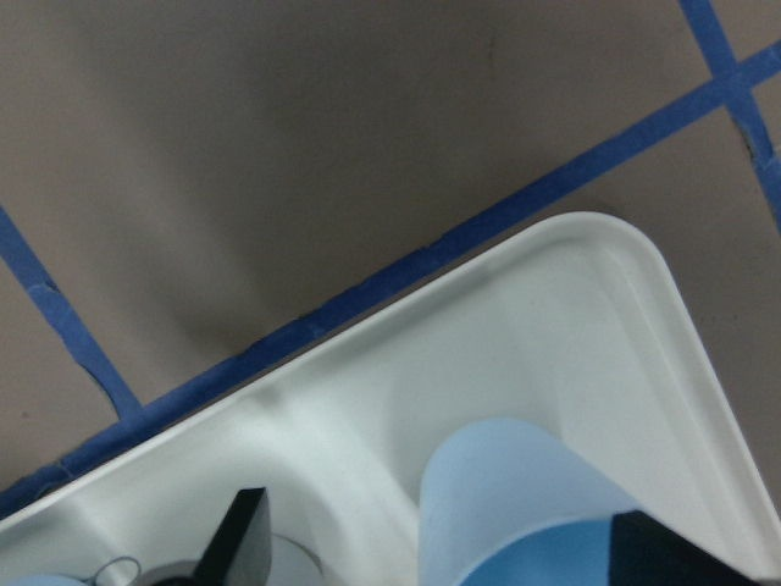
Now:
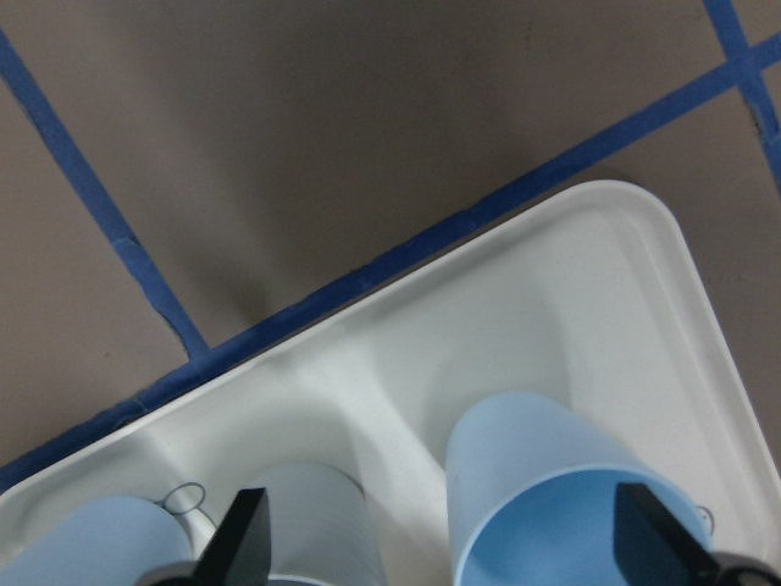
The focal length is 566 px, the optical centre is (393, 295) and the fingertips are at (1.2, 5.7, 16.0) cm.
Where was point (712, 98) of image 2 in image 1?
[697, 119]
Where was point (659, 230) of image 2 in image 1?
[644, 266]
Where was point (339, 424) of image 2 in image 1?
[292, 486]
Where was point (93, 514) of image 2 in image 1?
out of view
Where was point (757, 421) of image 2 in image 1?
[750, 455]
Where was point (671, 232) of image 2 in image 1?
[658, 269]
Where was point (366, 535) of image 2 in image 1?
out of view
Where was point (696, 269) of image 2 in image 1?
[685, 307]
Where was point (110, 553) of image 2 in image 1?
out of view
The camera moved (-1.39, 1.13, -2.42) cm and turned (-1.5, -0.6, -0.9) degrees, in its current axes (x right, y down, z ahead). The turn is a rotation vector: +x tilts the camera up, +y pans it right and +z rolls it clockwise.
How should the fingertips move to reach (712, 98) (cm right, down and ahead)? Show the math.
In image 1: (697, 119)
Lens distortion: small
Corrected for the turn = (697, 119) rotated by (1.5, 0.6, 0.9) degrees = (710, 106)
Shift in y = 106 - 98 = 8 px, too small to triangulate
Depth ≈ 22.1 cm
Right of the camera = (x - centre x) · depth / focal length = (712 - 393) · 22.1 / 566 = 12.5 cm
Down from the camera = (y - centre y) · depth / focal length = (98 - 295) · 22.1 / 566 = -7.7 cm
From the fingertips = (right, down, depth) - fingertips = (12.5, -7.7, 22.1) - (1.2, 5.7, 16.0) = (11.3, -13.4, 6.1) cm
Between the fingers? no
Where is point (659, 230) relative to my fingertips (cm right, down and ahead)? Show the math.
In image 1: (644, 266)
Lens distortion: small
Corrected for the turn = (644, 266) rotated by (1.5, 0.6, 0.9) degrees = (652, 255)
Shift in y = 255 - 230 = 25 px
Pixels from centre = 255 - 295 = -40 px
Depth = (focal length · move down - pixels from centre · move ahead) / shift = (566 · 1.13 - (-40) · (-2.42)) / 25 = (639.58 - 96.8) / 25 = 542.78 / 25 = 21.7 cm
Right of the camera = (x - centre x) · depth / focal length = (659 - 393) · 21.7 / 566 = 10.2 cm
Down from the camera = (y - centre y) · depth / focal length = (230 - 295) · 21.7 / 566 = -2.5 cm
From the fingertips = (right, down, depth) - fingertips = (10.2, -2.5, 21.7) - (1.2, 5.7, 16.0) = (9.0, -8.2, 5.7) cm
Between the fingers? no
